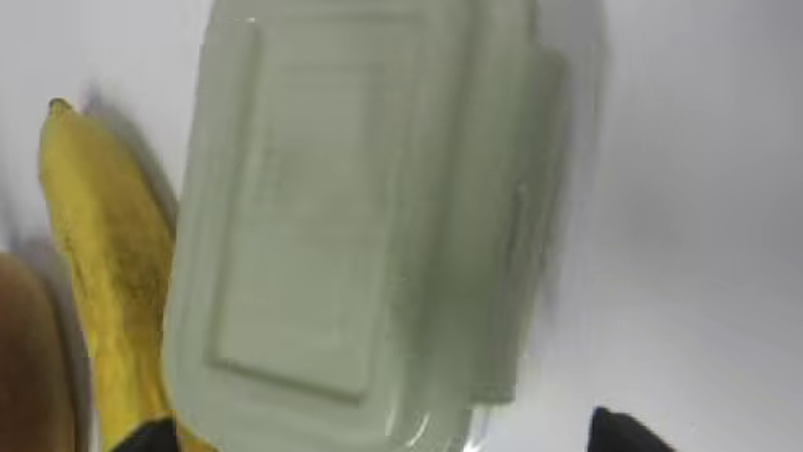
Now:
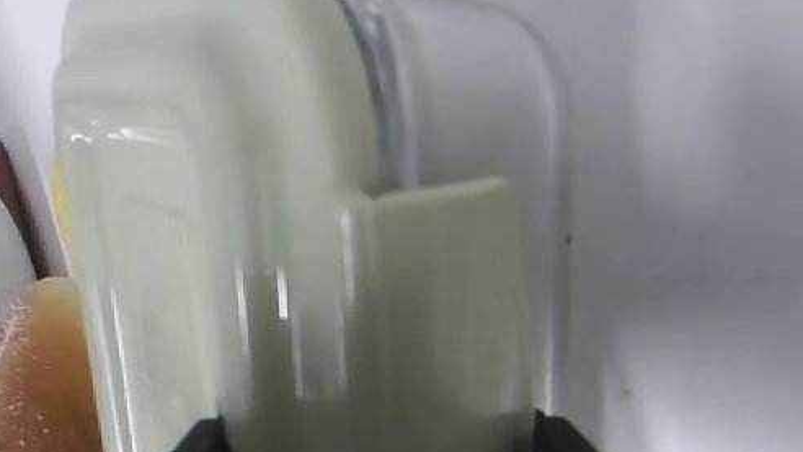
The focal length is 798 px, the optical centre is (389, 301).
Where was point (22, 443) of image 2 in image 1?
out of view
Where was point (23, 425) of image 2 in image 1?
out of view
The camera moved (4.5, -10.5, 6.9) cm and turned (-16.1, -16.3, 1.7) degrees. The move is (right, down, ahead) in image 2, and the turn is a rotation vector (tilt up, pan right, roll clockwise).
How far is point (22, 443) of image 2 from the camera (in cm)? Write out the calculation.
Same point in image 1: out of view, so can't triangulate
Estimated depth: about 24.3 cm
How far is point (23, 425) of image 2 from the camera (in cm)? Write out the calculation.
Same point in image 1: out of view, so can't triangulate
Estimated depth: about 24.4 cm
